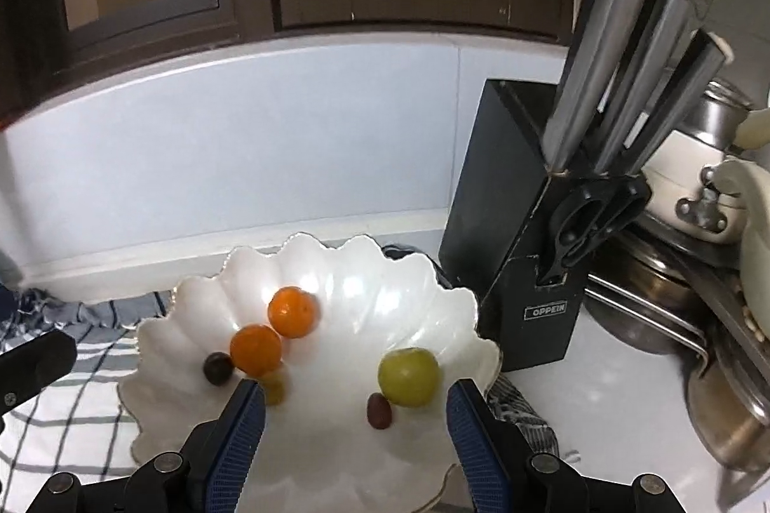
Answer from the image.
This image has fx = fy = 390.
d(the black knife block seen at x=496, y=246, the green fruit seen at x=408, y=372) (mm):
113
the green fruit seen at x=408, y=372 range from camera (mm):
281
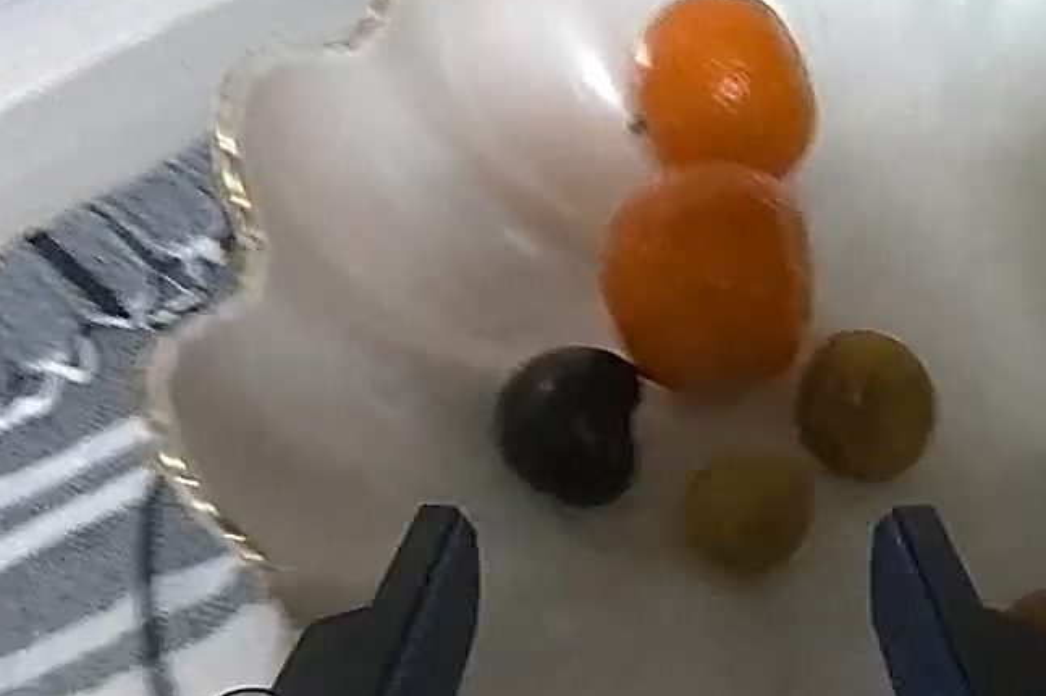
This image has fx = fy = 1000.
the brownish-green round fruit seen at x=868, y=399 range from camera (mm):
175
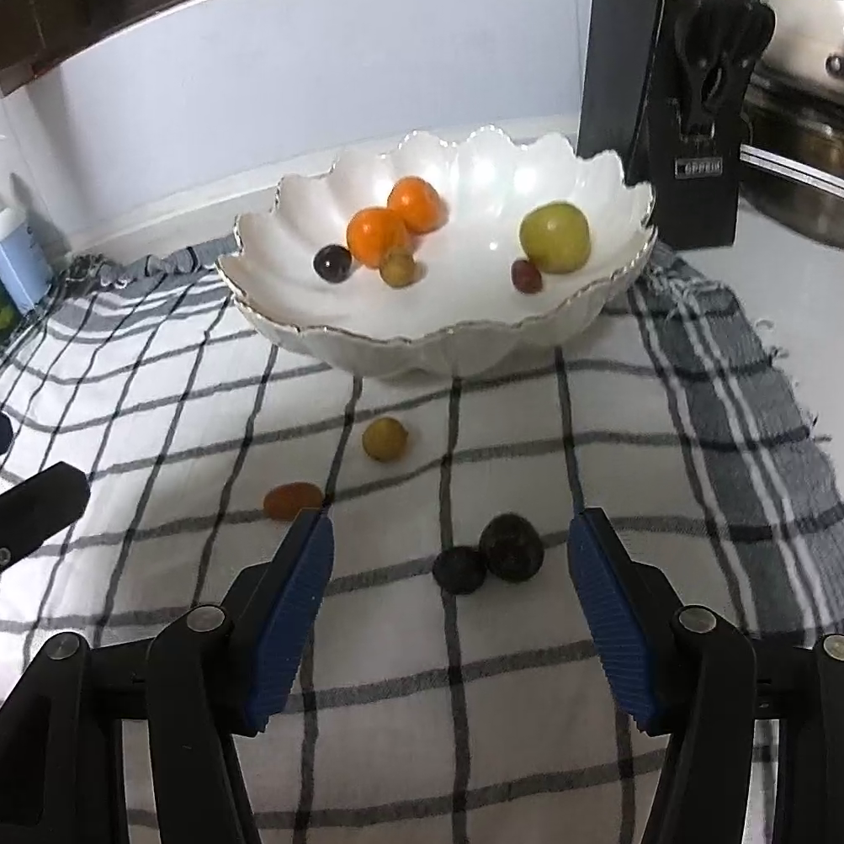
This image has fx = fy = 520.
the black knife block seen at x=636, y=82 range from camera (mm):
292
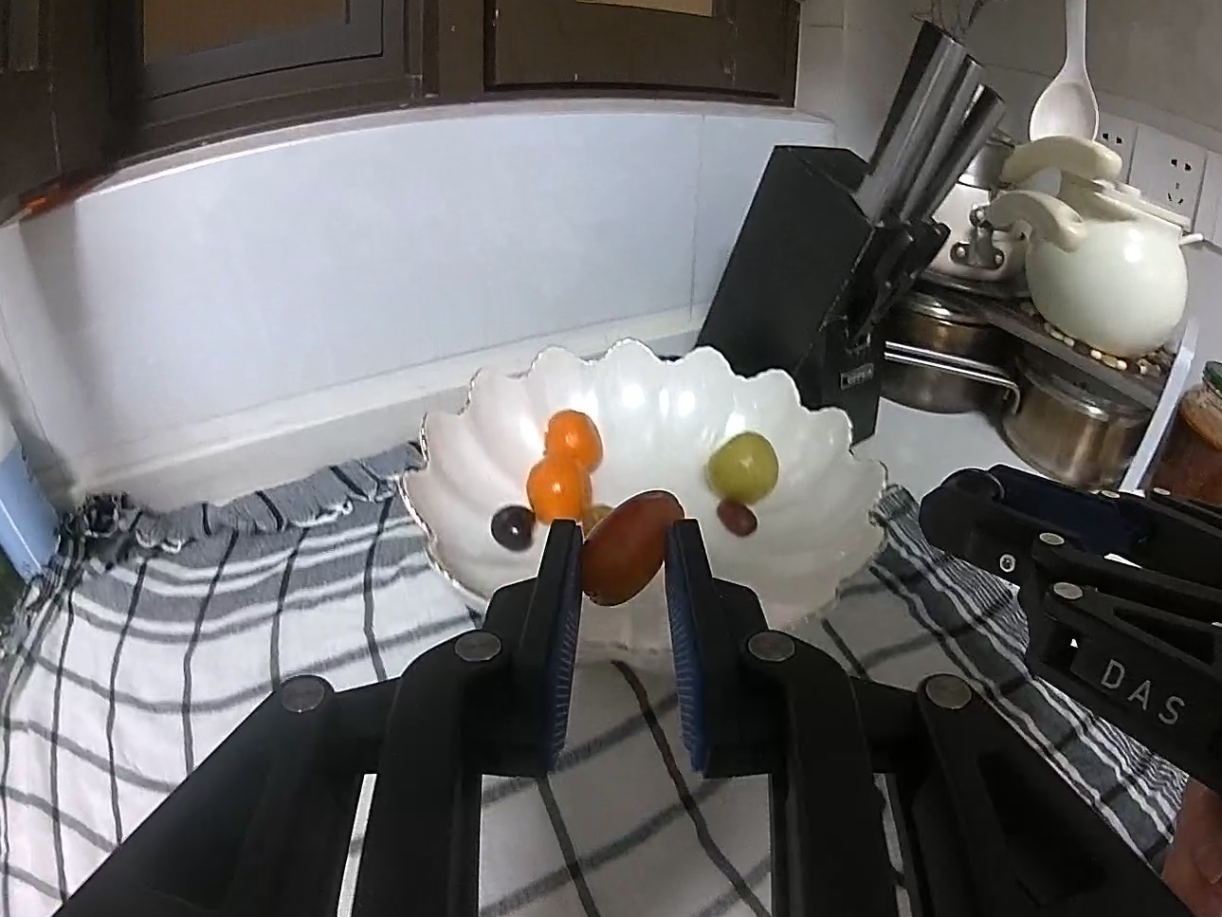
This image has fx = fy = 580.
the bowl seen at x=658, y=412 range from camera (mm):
450
